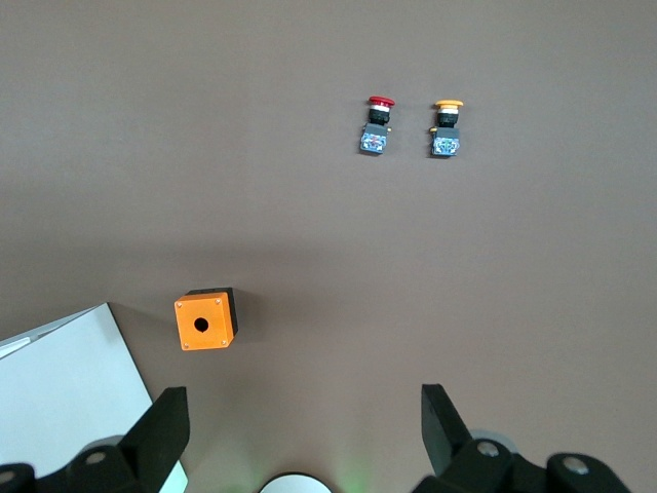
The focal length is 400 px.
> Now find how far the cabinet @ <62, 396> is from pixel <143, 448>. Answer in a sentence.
The distance from pixel <143, 448> to the cabinet @ <62, 396> is 48.9 centimeters.
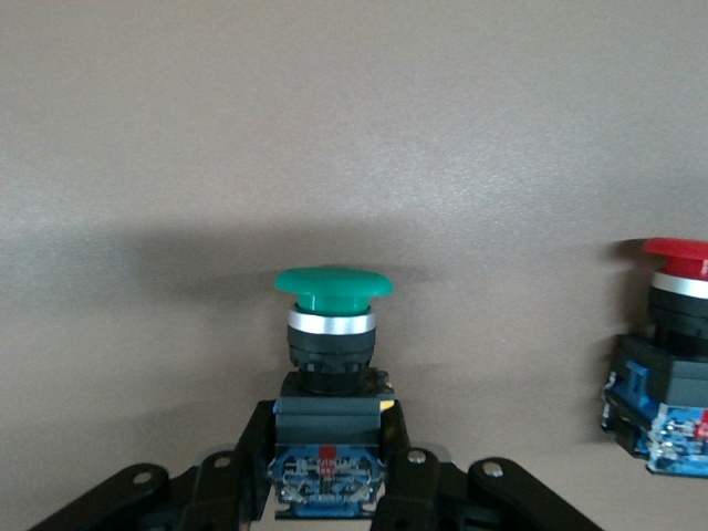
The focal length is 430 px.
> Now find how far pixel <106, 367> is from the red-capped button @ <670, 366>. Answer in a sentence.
The distance from the red-capped button @ <670, 366> to pixel <106, 367> is 19.6 centimeters.
